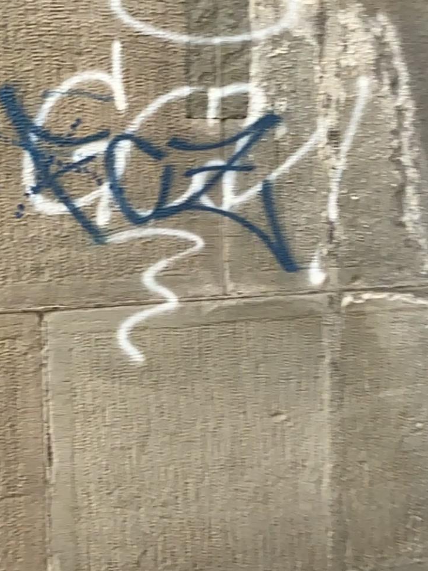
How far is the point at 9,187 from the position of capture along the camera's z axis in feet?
7.64

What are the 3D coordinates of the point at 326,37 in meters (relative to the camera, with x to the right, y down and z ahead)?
(0.31, -0.69, 2.63)

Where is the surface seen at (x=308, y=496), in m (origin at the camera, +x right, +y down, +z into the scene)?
(0.27, 0.60, 2.74)

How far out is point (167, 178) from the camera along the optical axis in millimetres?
2482

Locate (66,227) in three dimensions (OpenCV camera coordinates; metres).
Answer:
(-0.38, -0.15, 2.39)

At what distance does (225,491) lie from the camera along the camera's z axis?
2.64 metres

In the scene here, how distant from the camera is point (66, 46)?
2.35m

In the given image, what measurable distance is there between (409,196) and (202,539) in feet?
3.75

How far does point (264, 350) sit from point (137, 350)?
37cm

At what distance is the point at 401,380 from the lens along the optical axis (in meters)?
2.82

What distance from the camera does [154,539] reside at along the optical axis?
2571 millimetres

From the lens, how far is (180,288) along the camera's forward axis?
8.28ft

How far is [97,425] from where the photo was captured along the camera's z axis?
2477 mm

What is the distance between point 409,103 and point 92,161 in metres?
0.97

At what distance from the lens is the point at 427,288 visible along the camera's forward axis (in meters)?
2.82
